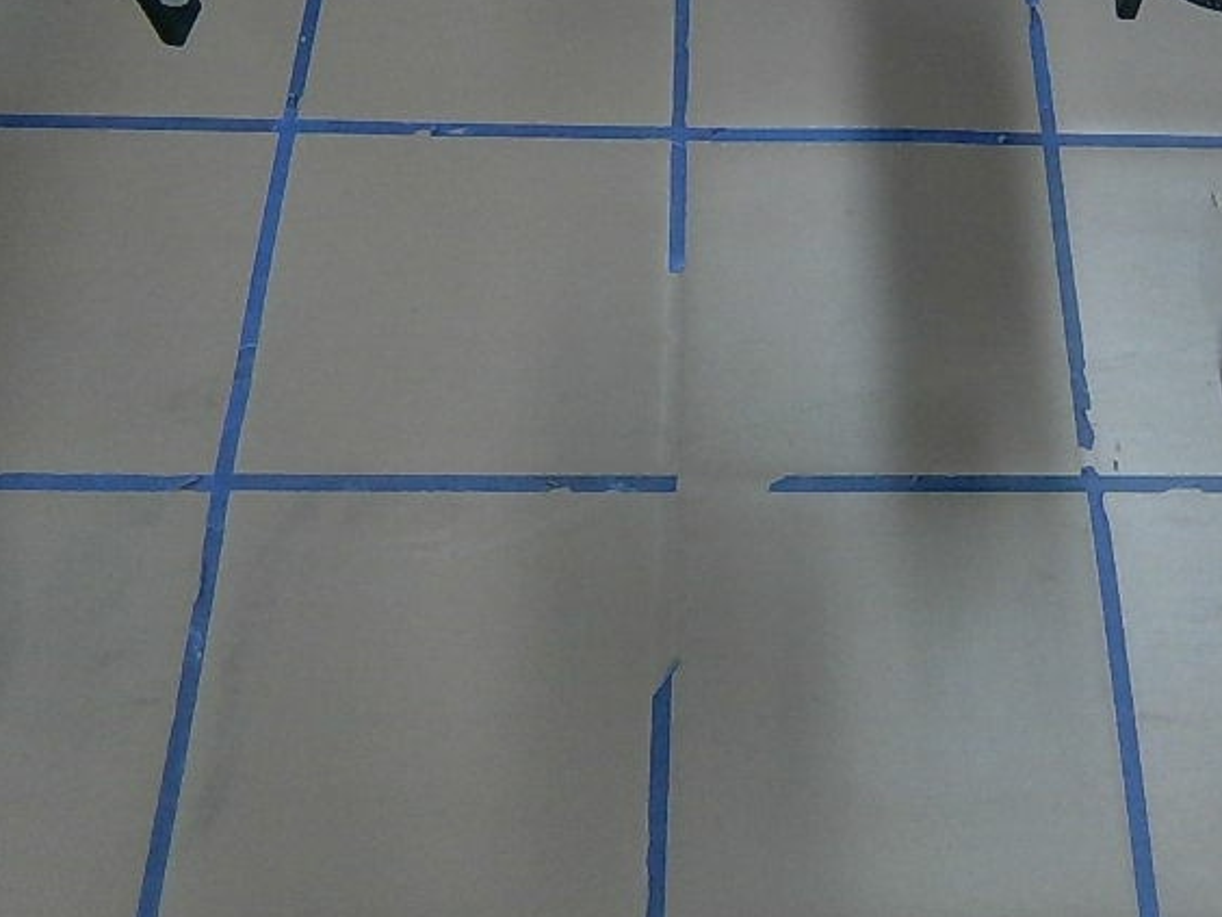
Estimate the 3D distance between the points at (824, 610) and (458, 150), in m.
0.371
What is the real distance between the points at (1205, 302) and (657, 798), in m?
0.434
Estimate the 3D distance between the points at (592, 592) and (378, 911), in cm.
18.6
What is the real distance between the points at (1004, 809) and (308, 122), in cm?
58.5
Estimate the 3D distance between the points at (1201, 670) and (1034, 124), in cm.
36.0
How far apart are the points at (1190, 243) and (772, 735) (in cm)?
40.0
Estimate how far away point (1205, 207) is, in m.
0.960
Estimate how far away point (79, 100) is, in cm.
95.5
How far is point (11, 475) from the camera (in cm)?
83.4
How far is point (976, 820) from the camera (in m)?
0.770
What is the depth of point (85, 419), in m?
0.859
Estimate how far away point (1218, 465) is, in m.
0.873
